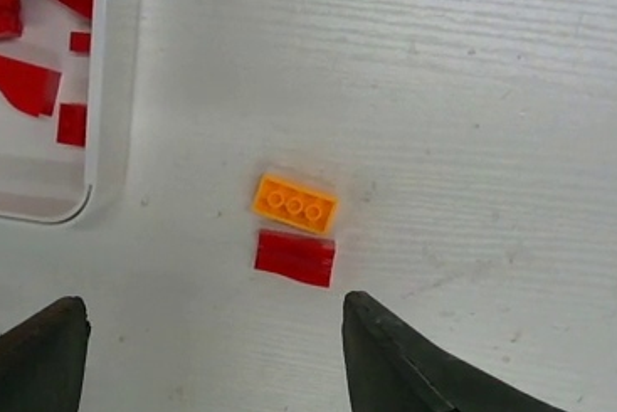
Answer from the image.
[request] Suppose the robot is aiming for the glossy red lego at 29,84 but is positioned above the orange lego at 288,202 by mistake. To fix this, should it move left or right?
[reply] Left.
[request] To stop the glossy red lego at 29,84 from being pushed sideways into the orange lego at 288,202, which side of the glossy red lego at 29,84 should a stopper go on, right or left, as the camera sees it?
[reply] Right.
